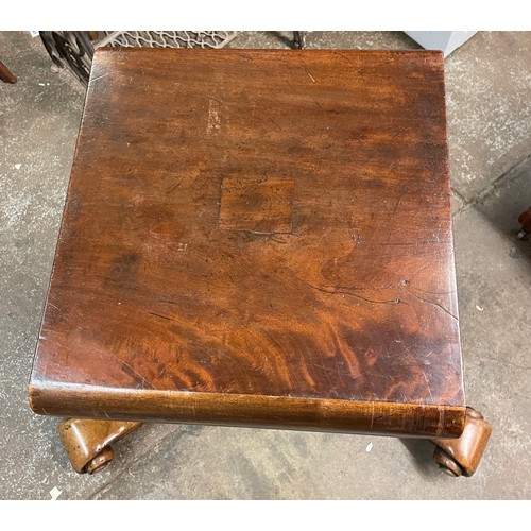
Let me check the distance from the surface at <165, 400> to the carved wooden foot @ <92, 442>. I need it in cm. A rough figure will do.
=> Around 31 centimetres.
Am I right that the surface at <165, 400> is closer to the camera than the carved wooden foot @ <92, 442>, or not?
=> yes
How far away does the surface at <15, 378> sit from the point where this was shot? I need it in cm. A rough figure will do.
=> Roughly 139 centimetres.
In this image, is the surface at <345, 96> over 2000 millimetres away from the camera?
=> no
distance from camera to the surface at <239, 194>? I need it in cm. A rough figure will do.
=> Depth: 106 centimetres.
